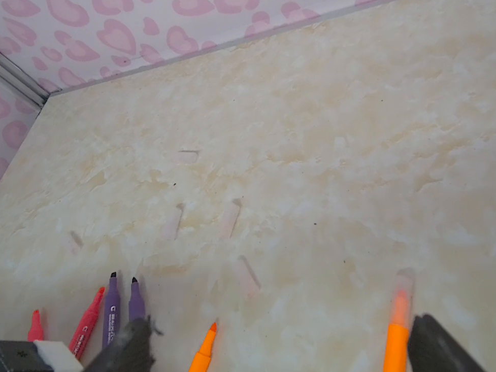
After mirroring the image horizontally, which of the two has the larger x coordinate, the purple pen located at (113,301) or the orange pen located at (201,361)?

the purple pen

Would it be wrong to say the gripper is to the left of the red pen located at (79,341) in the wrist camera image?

yes

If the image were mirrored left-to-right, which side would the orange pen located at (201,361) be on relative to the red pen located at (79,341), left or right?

left

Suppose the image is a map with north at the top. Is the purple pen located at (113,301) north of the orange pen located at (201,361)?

yes

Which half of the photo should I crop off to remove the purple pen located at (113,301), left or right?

left

